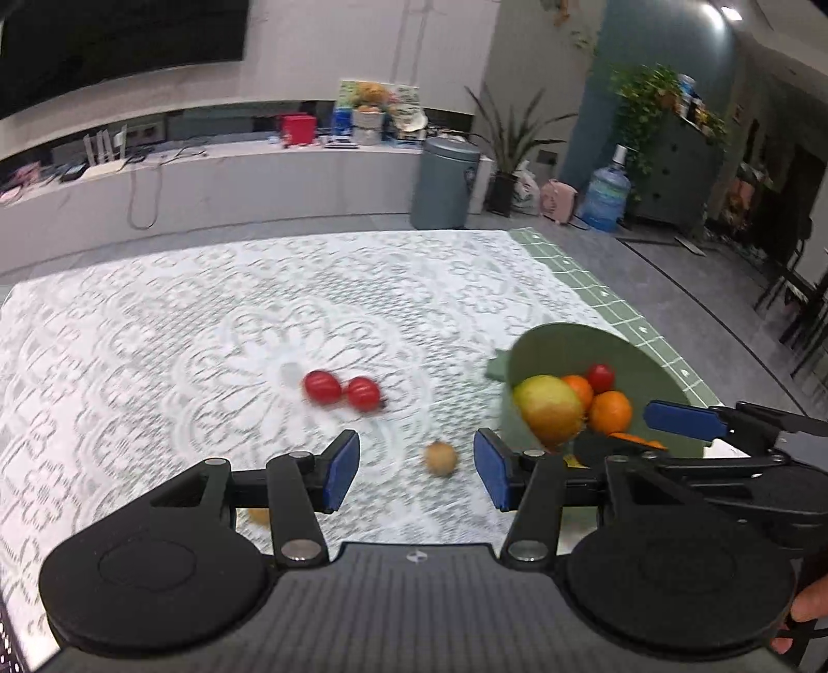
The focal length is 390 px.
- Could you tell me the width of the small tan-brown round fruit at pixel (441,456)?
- about 0.026 m
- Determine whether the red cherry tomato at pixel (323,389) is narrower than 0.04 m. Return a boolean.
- true
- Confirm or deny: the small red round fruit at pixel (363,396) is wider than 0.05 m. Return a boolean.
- false
